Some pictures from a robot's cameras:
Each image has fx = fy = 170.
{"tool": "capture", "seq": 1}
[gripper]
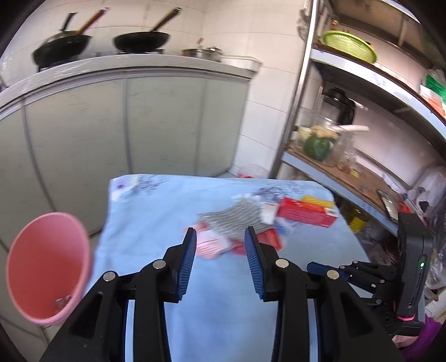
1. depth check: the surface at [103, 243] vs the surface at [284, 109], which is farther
The surface at [284, 109]
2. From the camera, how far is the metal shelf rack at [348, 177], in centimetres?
48.3 centimeters
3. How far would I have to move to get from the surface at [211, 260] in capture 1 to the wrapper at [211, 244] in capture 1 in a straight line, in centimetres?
3.7 centimeters
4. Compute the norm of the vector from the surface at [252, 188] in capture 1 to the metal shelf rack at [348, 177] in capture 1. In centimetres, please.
39.0 centimeters
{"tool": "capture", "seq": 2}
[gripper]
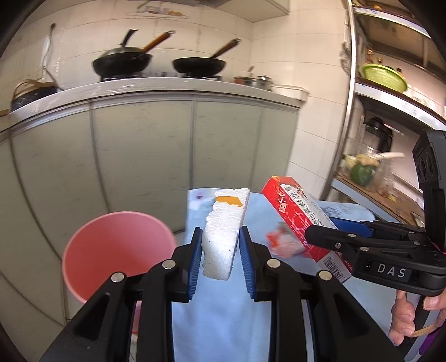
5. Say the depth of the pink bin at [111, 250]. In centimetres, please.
32.2 centimeters
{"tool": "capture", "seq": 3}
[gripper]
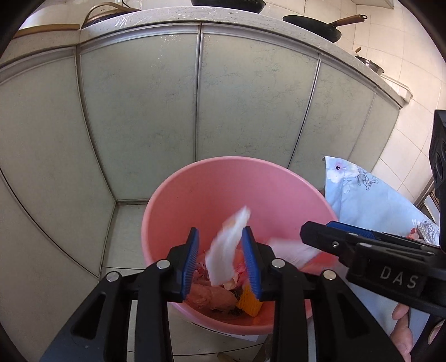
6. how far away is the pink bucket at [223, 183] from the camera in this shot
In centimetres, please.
26.2 centimeters
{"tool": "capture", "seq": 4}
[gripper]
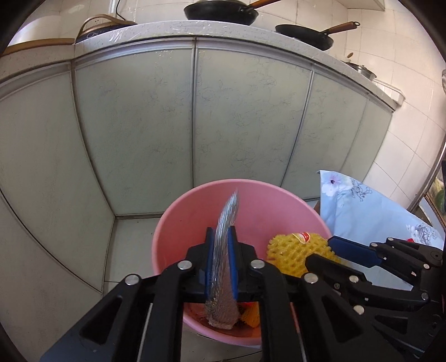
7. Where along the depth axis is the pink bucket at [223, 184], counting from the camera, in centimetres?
25.5 centimeters
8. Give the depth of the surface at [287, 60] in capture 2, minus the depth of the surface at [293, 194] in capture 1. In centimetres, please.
52.2 centimeters
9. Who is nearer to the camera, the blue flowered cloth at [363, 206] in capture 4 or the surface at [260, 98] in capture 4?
The blue flowered cloth at [363, 206] in capture 4
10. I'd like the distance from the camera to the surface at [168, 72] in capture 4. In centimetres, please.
37.2 centimeters
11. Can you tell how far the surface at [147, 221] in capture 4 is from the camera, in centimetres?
71.5 centimeters
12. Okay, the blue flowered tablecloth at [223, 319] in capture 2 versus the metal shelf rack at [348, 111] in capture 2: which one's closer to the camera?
The blue flowered tablecloth
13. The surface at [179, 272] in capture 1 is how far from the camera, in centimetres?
7.3 centimeters
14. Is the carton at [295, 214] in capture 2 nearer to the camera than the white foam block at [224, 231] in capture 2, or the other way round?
The white foam block
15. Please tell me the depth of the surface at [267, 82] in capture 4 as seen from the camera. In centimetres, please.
44.5 centimeters
